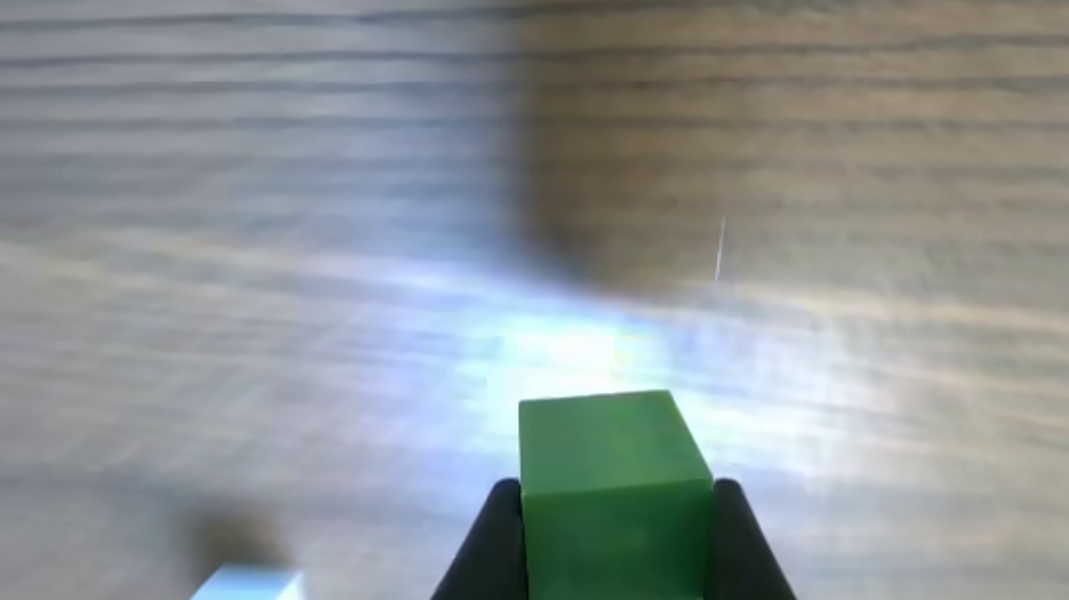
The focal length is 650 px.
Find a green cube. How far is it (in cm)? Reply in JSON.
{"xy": [616, 477], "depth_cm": 8.6}
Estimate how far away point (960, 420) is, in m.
0.171
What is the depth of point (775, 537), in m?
0.183
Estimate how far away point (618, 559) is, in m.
0.086
